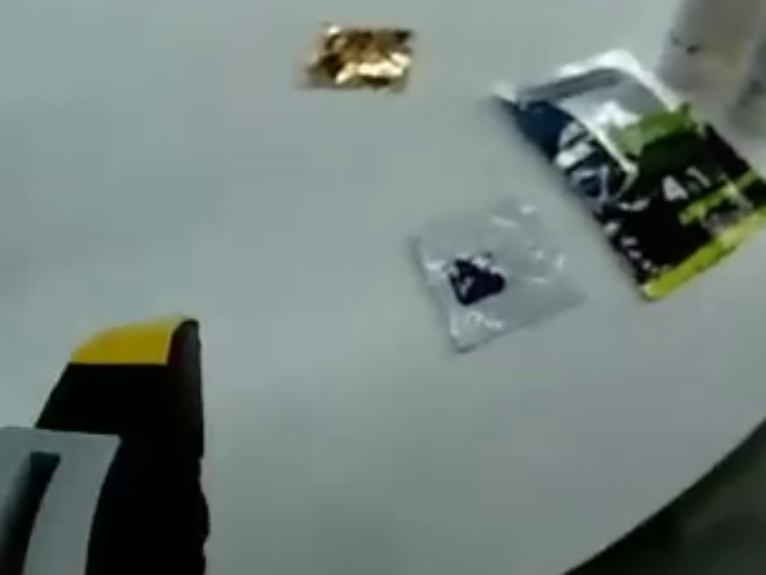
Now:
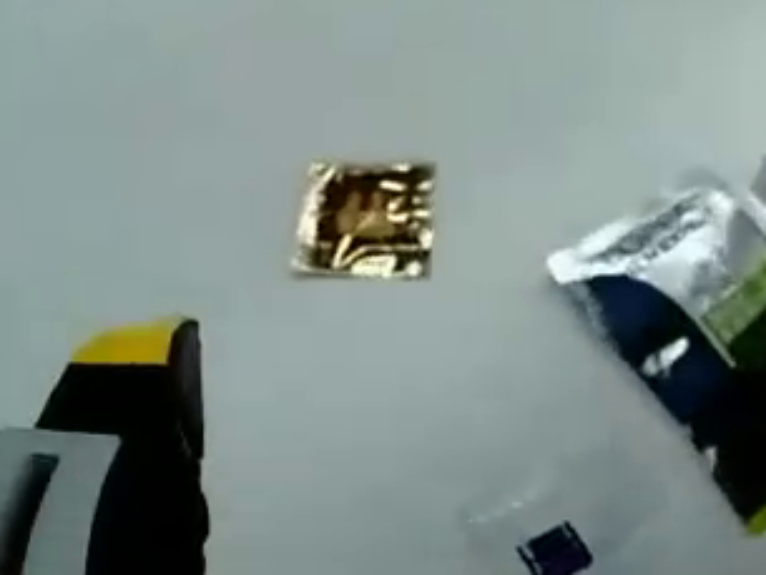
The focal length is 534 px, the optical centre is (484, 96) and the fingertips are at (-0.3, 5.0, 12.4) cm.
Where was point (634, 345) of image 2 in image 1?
[551, 143]
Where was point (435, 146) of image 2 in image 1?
[418, 23]
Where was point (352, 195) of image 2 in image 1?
[352, 44]
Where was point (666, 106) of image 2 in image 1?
[594, 20]
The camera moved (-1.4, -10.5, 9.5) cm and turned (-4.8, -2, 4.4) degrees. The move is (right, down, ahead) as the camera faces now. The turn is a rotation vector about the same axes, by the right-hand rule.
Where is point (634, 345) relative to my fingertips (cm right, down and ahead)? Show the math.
Same point in image 1: (551, 143)
Lens distortion: too large to triangulate
Estimated depth ≈ 19.8 cm
Right of the camera ≈ 6.2 cm
Down from the camera ≈ 10.3 cm
Offset = (right, down, depth) − fingertips = (6.2, 10.3, 19.8) − (-0.3, 5.0, 12.4) = (6.5, 5.3, 7.4) cm
Would the fingertips close on that exact spot? no
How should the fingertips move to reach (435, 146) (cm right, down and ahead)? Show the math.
Same point in image 1: (418, 23)
Lens distortion: small
Corrected for the turn = (418, 23) rotated by (4.8, 2, -4.4) degrees = (429, -18)
Shift in y = -18 − 146 = -164 px
Pixels from centre = -18 − 96 = -114 px
Depth = (focal length × move down − pixels from centre × move ahead) ÷ shift = (534 × (-10.5) − (-114) × 9.5) ÷ (-164) = (-5607 − (-1083)) ÷ (-164) = -4524 ÷ (-164) = 27.6 cm
Right of the camera = (x − centre x) × depth ÷ focal length = (435 − 484) × 27.6 ÷ 534 = -2.5 cm
Down from the camera = (y − centre y) × depth ÷ focal length = (146 − 96) × 27.6 ÷ 534 = 2.6 cm
Offset = (right, down, depth) − fingertips = (-2.5, 2.6, 27.6) − (-0.3, 5.0, 12.4) = (-2.2, -2.4, 15.2) cm
Would the fingertips close on that exact spot? no
